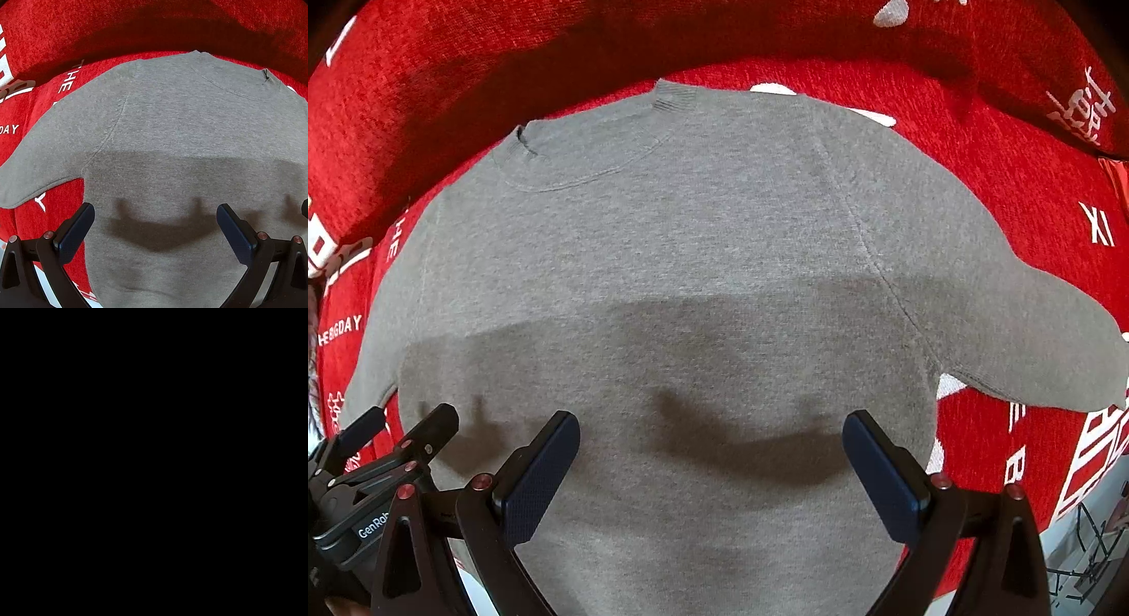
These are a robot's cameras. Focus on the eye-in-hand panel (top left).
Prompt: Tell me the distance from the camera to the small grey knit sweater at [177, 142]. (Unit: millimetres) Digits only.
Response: 182

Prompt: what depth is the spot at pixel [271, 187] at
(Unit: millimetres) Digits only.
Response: 156

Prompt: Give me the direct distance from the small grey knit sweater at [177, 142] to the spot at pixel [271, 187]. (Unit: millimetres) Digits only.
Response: 156

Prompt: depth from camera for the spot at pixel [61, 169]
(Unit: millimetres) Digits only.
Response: 189

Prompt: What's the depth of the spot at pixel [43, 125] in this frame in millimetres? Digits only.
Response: 213

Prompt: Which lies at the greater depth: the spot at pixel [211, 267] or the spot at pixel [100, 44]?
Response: spot at pixel [100, 44]

